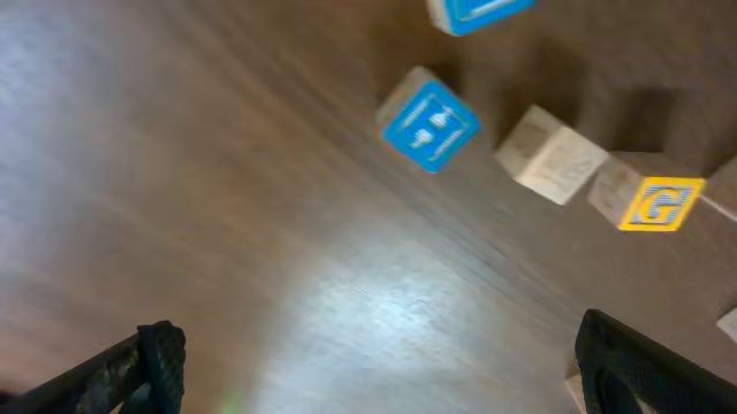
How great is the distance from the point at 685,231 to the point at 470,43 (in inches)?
7.25

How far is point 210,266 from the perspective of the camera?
8.82 inches

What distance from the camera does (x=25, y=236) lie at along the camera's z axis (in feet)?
0.68

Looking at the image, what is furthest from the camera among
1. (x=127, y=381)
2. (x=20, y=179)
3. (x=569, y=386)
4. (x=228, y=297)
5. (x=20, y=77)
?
(x=569, y=386)

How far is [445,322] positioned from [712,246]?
17.5 centimetres

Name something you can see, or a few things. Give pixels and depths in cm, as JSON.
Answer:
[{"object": "plain wooden block", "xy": [551, 155], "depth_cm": 16.1}]

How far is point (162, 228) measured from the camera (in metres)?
0.21

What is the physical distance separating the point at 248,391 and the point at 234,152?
205 mm

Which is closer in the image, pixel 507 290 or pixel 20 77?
pixel 20 77

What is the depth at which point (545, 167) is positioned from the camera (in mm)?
164

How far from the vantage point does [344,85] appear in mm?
171

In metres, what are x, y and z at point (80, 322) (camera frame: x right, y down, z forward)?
(-0.192, 0.076, 0.245)

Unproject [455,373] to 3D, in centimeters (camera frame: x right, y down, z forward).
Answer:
(6.7, 12.9, 29.1)

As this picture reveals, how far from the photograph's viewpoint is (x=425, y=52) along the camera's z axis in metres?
0.17

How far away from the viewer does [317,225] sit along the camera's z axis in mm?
212

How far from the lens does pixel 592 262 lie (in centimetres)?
23.6

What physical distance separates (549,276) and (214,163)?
8.36 inches

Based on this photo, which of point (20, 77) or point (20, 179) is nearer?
point (20, 77)
